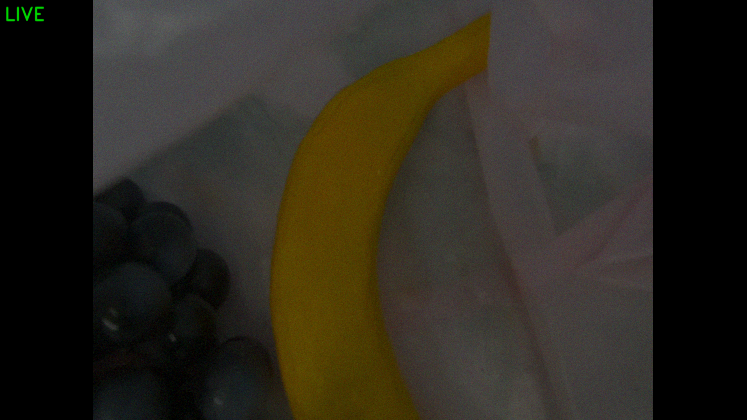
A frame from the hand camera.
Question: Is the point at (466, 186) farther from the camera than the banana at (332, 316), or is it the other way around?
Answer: point at (466, 186)

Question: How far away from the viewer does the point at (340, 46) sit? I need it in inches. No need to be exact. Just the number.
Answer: 6

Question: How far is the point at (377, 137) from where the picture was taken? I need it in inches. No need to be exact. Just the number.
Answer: 5

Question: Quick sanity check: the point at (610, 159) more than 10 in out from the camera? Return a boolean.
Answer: False

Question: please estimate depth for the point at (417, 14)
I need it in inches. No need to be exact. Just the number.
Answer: 6

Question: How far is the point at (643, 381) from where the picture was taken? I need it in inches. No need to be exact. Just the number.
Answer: 5

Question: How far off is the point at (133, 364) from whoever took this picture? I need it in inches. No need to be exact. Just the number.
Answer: 4

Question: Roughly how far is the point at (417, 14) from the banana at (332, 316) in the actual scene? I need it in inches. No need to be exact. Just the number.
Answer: 3

